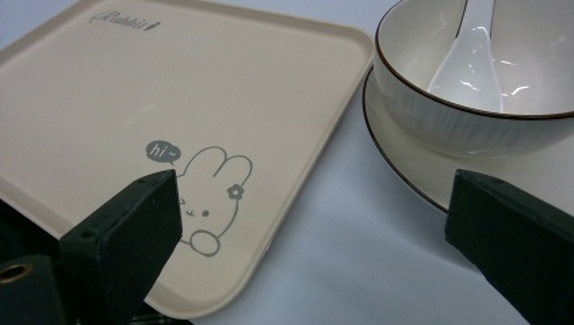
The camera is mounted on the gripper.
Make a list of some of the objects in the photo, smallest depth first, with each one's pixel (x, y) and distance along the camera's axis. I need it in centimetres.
1. white plate: [547, 174], 17.0 cm
2. white ceramic bowl: [532, 42], 17.3 cm
3. white ceramic spoon: [467, 76], 18.1 cm
4. beige plastic tray: [102, 96], 26.9 cm

